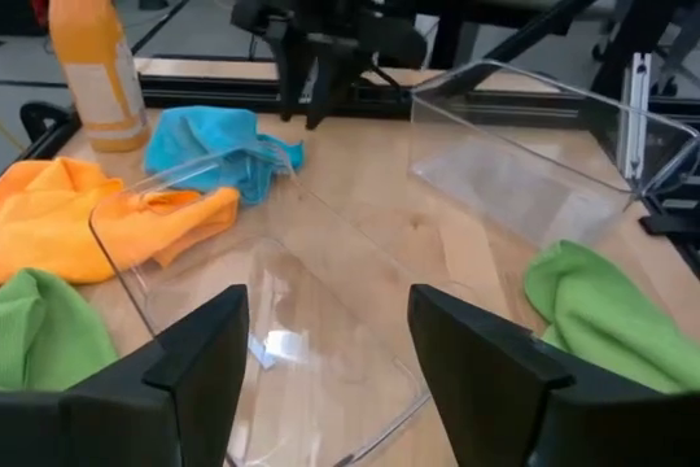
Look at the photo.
> what move, relative to the hand itself, reaches the green cloth at (22, 343)
Measure in centimetres.
Go 21.0 cm to the left, 12.5 cm down and 16.8 cm forward.
> Along the approach axis only, how far from the fingertips to the orange cloth at (34, 208)? Measure in centimetres.
Still 32.1 cm.
> Before grasping the orange cloth at (34, 208), does the gripper need to go left? (Y/N)
Y.
